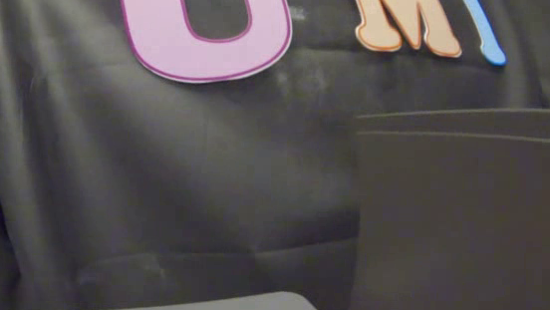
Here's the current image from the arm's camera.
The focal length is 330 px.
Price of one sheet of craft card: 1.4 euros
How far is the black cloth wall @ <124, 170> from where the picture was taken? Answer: 0.464 metres
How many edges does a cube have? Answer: Twelve edges
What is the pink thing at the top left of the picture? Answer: A cut-out letter
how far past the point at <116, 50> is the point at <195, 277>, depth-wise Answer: 0.071 metres
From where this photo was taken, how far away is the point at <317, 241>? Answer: 0.563 metres
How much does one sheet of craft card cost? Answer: One sheet of craft card costs 1.4 euros.
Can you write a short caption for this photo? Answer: Colorful cut-out letters decorate a dark cloth backdrop, with a dark panel standing at the right.
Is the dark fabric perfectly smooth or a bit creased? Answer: The dark fabric is a bit creased.
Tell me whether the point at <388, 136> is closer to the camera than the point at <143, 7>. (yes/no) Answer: yes
